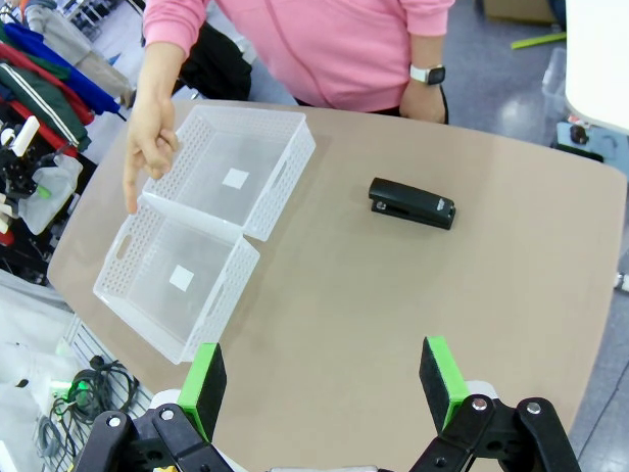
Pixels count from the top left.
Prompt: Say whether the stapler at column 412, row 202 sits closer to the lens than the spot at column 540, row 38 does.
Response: yep

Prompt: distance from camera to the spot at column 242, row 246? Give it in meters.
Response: Close to 0.530 m.

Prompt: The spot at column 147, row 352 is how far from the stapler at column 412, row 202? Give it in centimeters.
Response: 51.6 cm or so.

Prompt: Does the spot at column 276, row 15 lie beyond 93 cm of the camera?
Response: nope

